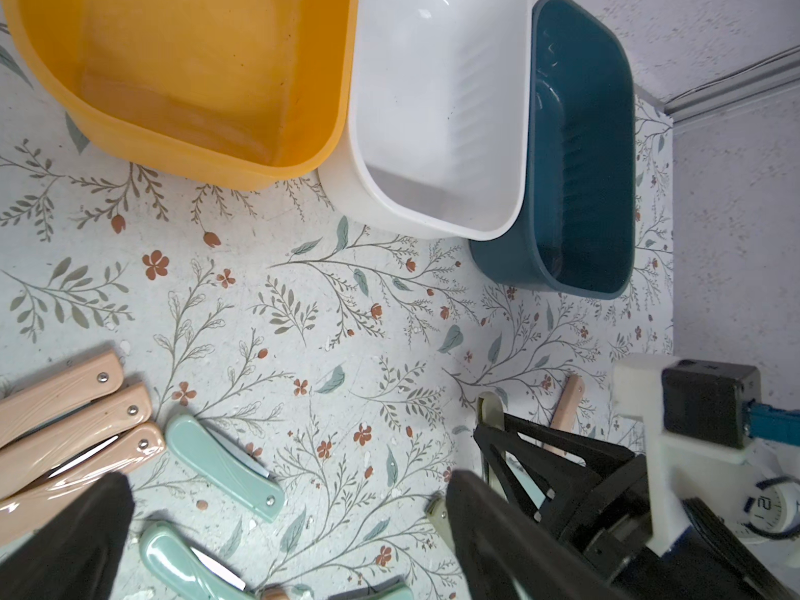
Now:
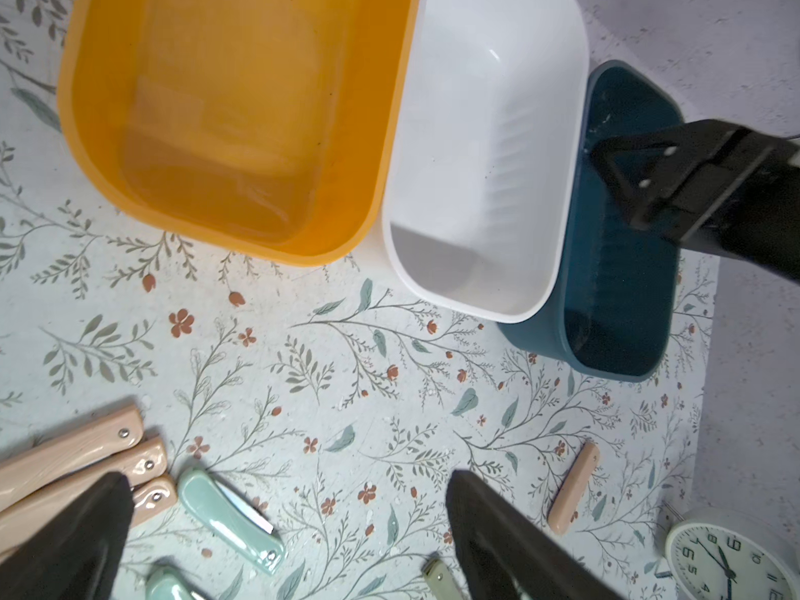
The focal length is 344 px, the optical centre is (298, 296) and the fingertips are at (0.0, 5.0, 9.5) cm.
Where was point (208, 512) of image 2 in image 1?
[201, 460]
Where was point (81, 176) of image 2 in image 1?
[38, 115]
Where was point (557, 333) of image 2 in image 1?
[531, 253]
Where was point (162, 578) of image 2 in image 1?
[157, 534]
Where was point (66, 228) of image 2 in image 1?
[25, 167]
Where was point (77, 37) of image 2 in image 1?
out of view
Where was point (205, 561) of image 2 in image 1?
[201, 513]
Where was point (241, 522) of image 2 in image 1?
[237, 468]
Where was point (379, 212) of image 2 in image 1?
[345, 126]
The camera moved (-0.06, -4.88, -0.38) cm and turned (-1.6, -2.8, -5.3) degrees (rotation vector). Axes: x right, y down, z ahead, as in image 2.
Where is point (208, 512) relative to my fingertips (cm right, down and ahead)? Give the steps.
Same point in image 1: (201, 460)
Lens distortion: small
Corrected for the turn = (201, 460) rotated by (1.6, 2.8, 5.3) degrees = (206, 438)
Shift in y = 438 − 512 = -74 px
Pixels from centre = 438 − 296 = 142 px
Depth = (focal length × move down − pixels from centre × move ahead) / shift = (344 × (-4.88) − 142 × (-0.38)) / (-74) = (-1678.72 − (-53.96)) / (-74) = -1624.76 / (-74) = 22.0 cm
Right of the camera ≈ -5.7 cm
Down from the camera ≈ 13.0 cm
From the fingertips = (right, down, depth) − fingertips = (-5.7, 13.0, 22.0) − (0.0, 5.0, 9.5) = (-5.7, 8.0, 12.5) cm
Between the fingers? no
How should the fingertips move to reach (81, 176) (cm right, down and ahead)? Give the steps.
Same point in image 1: (38, 115)
Lens distortion: small
Corrected for the turn = (38, 115) rotated by (1.6, 2.8, 5.3) degrees = (77, 87)
Shift in y = 87 − 176 = -89 px
Pixels from centre = 87 − 296 = -209 px
Depth = (focal length × move down − pixels from centre × move ahead) / shift = (344 × (-4.88) − (-209) × (-0.38)) / (-89) = (-1678.72 − 79.42) / (-89) = -1758.14 / (-89) = 19.8 cm
Right of the camera ≈ -12.4 cm
Down from the camera ≈ -6.5 cm
From the fingertips = (right, down, depth) − fingertips = (-12.4, -6.5, 19.8) − (0.0, 5.0, 9.5) = (-12.4, -11.5, 10.3) cm
Between the fingers? no
